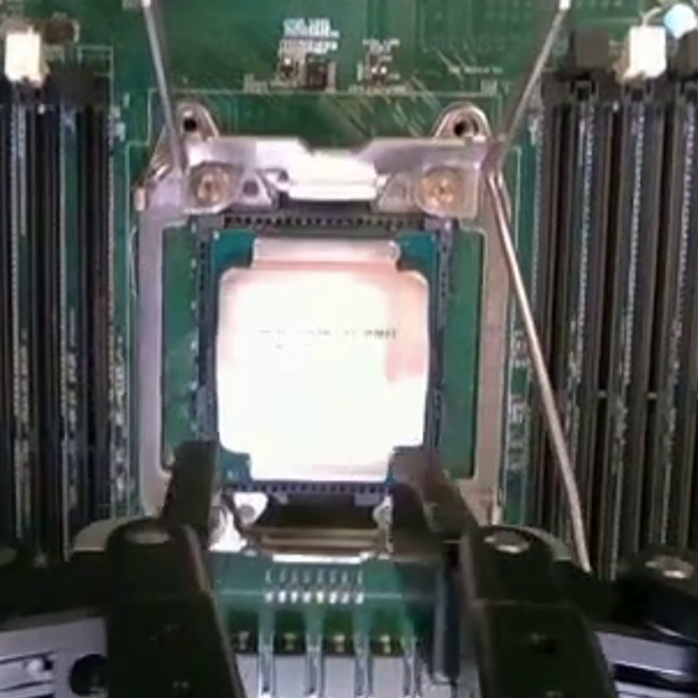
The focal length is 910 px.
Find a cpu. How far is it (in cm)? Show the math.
Location: (322, 350)
Endpoints: (323, 241), (323, 481)
Apparent span = 481 - 241 = 240 px
Real span ~ 5.0 cm
Distance = focal length * real span / apparent span = 910 * 5.0 / 240 = 19.0 cm
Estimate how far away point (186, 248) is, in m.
0.190
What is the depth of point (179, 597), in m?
0.093
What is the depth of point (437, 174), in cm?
18.2
